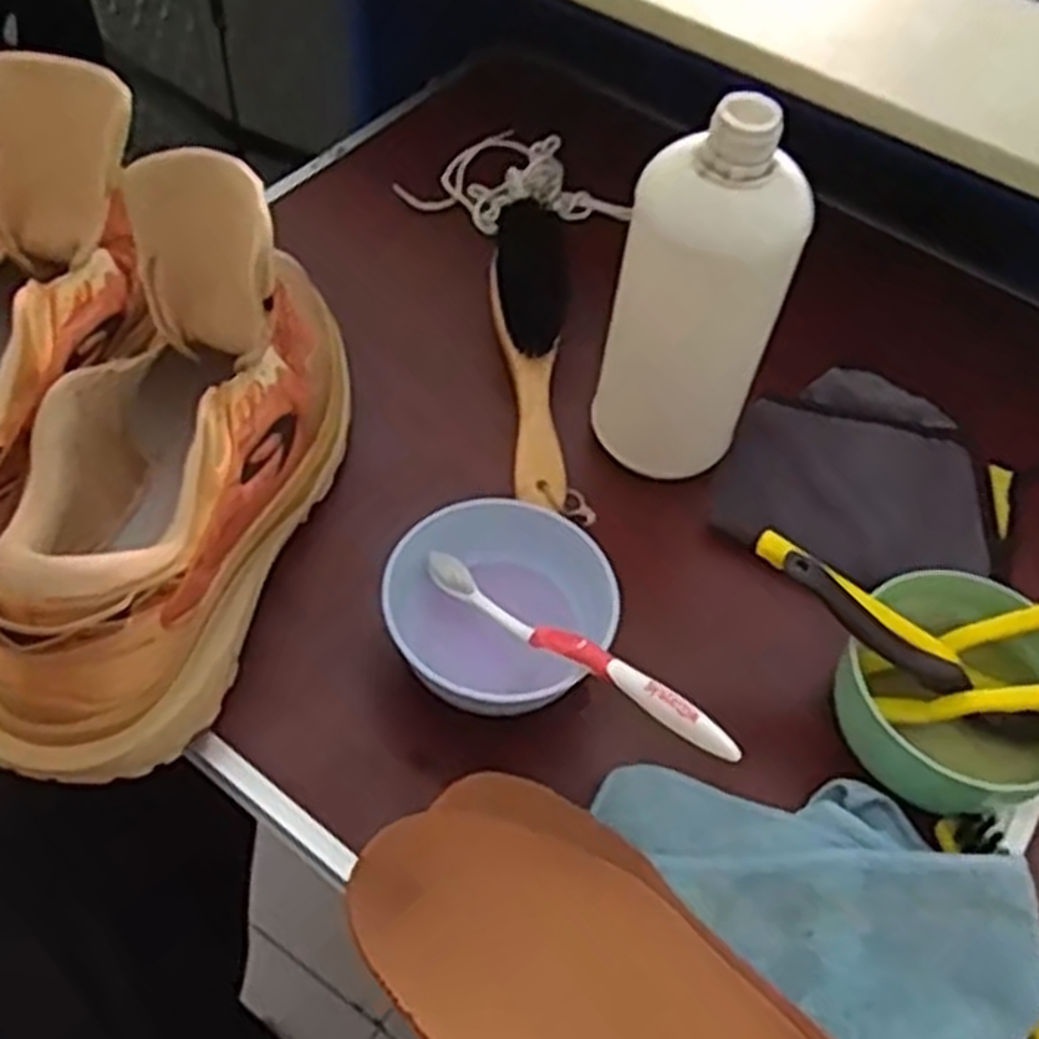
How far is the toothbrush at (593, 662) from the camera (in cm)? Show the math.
Opposite edges: (428, 563), (742, 756)
Physical span across the view: about 17.3 cm
Span in the image = sqrt((742 - 428)^2 + (756 - 563)^2) = 369 px
Focal length: about 1030 px
Distance from the camera = focal length * physical span / span in the image = 1030 * 17.3 / 369 = 48.3 cm
